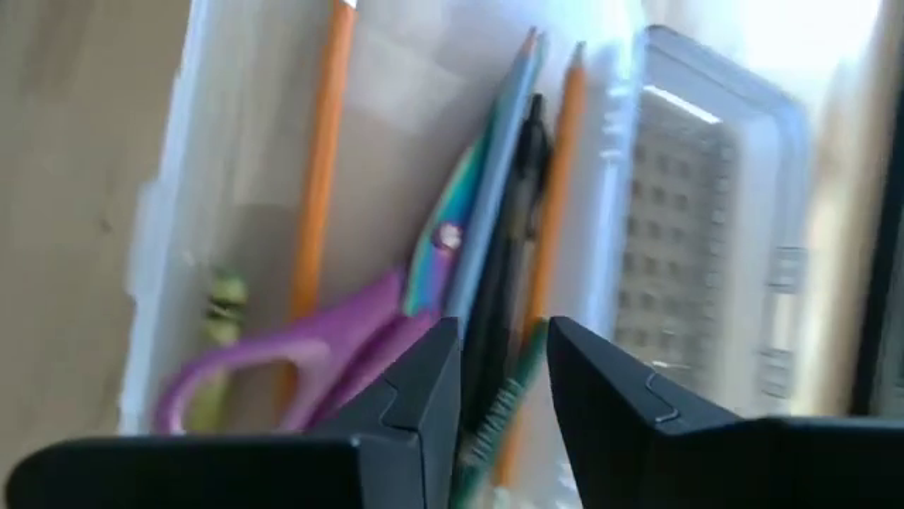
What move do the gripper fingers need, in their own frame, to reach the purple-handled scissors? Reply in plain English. Seen from the gripper's frame, the fingertips reach the purple-handled scissors by moving 43 millimetres left, 13 millimetres down and 17 millimetres forward.
